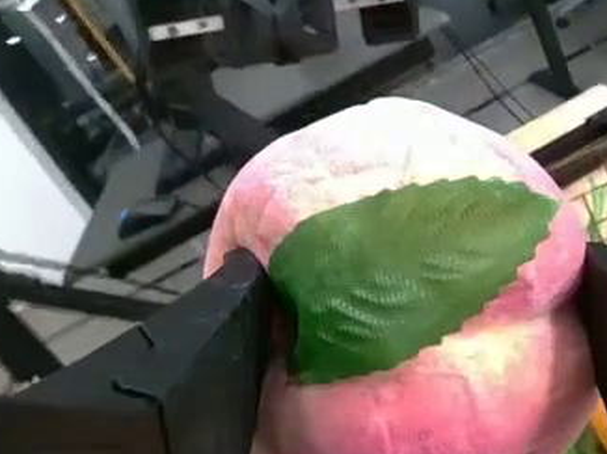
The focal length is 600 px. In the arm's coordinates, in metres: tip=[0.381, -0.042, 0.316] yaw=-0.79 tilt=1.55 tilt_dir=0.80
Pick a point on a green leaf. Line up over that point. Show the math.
Green leaf: at (406, 289)
Spot straight below the gripper: (430, 268)
Gap right in the image ≈ -0.001 m
Gap up in the image ≈ -0.017 m
Image right, in the arm's axes = (cos(yaw), sin(yaw)) = (cos(-0.79), sin(-0.79)) = (0.704, -0.710)
Image up, in the arm's axes = (-sin(yaw), cos(yaw)) = (0.710, 0.704)
Move = gap right * image right + gap up * image up = -0.001 * (0.704, -0.710) + (-0.017) * (0.710, 0.704) = (-0.013, -0.011) m
Target = tip + move = (0.381, -0.042) + (-0.013, -0.011) = (0.368, -0.053) m
Length of the move = sqrt((-0.013)^2 + (-0.011)^2) = 0.017 m
Lined up before moving (within 0.02 m)? 0.017 < 0.02, so yes
